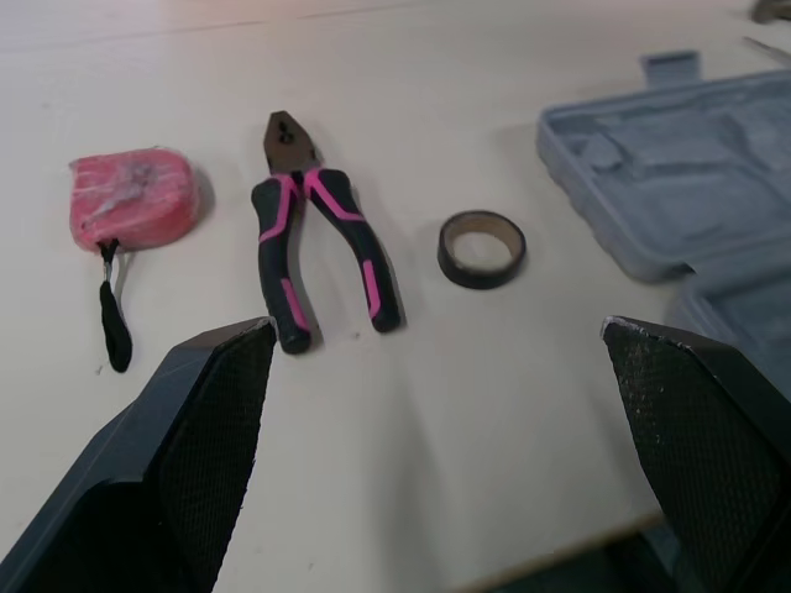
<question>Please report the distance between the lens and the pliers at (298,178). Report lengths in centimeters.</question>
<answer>24.8 centimeters.</answer>
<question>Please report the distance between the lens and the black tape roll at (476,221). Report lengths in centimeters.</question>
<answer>24.2 centimeters.</answer>
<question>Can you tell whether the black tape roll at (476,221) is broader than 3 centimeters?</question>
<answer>Yes.</answer>
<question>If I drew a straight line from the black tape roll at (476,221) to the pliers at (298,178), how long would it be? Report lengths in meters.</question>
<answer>0.093 meters.</answer>
